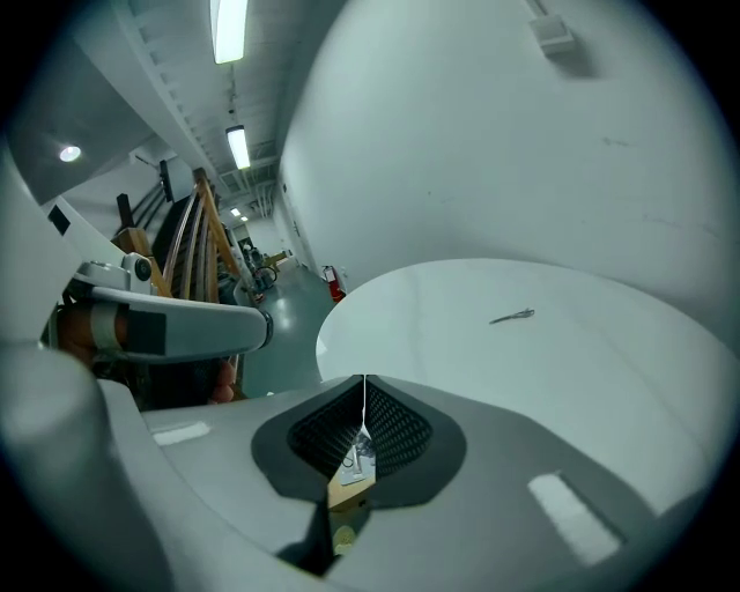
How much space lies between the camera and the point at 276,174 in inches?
113.11

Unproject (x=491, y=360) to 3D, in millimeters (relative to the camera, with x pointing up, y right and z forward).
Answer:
(-87, 162, 193)

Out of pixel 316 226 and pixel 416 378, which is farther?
pixel 316 226

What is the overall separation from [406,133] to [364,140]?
299 mm

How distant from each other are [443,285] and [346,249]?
1211 mm

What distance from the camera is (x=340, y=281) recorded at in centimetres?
202.5

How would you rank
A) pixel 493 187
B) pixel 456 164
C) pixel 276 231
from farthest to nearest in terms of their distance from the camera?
pixel 276 231 → pixel 456 164 → pixel 493 187

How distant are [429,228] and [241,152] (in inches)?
103.10

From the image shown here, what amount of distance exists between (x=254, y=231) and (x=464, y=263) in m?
4.948

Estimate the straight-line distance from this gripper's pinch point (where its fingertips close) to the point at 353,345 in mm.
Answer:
194

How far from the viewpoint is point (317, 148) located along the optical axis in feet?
3.745

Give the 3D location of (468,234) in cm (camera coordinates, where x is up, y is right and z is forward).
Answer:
(20.3, 34.2, 52.7)

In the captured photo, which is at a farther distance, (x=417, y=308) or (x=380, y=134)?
(x=380, y=134)

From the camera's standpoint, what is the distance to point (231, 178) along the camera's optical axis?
2.506m

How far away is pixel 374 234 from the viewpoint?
102.7cm

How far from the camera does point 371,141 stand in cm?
67.9

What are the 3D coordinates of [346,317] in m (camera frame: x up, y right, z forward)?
(-0.052, -0.048, 0.382)

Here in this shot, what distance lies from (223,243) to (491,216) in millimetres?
3016

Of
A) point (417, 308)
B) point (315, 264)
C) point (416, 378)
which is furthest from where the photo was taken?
point (315, 264)

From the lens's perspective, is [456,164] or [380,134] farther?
[380,134]

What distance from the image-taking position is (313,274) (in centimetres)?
334.2

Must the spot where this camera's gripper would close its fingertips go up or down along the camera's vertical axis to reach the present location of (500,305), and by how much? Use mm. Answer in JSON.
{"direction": "up", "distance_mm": 31}

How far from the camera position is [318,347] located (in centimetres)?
30.9

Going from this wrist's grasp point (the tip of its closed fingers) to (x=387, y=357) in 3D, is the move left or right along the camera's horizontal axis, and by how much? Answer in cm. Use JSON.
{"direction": "right", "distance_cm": 3.7}

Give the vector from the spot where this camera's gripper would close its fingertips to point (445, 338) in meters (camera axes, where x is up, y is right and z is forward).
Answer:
(-0.015, 0.127, 0.146)

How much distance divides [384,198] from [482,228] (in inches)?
20.00

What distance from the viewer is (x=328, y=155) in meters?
1.054
